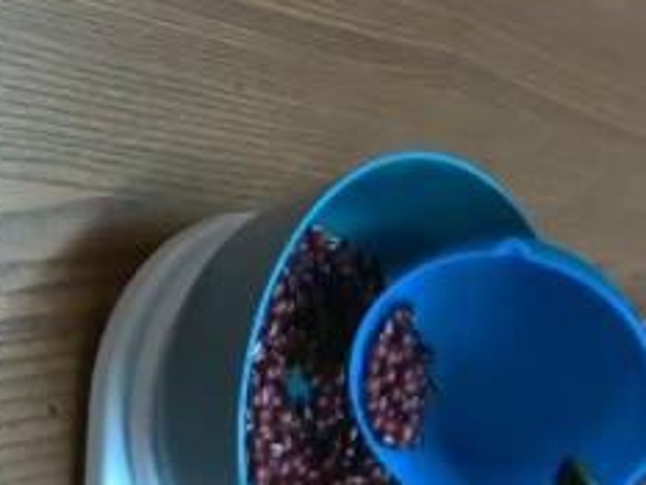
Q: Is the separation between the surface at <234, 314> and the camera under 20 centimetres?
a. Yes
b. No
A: b
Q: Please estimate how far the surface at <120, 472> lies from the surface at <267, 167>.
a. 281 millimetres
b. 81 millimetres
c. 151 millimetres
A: c
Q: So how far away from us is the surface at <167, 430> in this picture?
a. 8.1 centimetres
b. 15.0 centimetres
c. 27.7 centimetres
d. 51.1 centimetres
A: c
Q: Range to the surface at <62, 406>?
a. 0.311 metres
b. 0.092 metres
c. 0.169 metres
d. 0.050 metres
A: a
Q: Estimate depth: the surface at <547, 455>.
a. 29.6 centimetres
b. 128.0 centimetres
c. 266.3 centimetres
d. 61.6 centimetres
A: a
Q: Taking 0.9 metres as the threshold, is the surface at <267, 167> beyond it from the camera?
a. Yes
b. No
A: b
